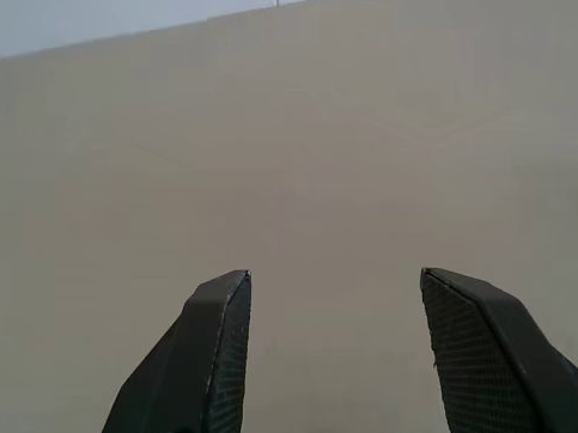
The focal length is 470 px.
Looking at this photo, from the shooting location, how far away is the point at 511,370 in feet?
0.209

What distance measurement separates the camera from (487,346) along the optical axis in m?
0.070

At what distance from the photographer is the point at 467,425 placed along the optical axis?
0.078 metres

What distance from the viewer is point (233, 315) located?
81 mm

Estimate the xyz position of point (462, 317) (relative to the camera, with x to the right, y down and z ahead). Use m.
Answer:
(0.030, 0.017, 0.079)

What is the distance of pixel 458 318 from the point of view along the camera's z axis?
0.267 ft

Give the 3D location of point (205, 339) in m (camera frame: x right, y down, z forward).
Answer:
(-0.012, 0.018, 0.069)

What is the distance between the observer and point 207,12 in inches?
21.34

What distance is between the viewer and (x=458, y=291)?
8.3cm

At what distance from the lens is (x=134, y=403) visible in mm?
61

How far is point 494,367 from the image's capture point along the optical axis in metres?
0.068
